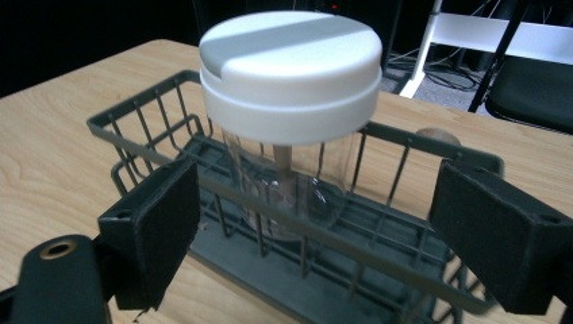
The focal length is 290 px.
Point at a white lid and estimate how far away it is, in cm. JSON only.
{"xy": [293, 64], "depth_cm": 10.5}
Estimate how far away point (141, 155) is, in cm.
17.0
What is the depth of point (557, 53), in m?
1.120
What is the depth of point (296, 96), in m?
0.105
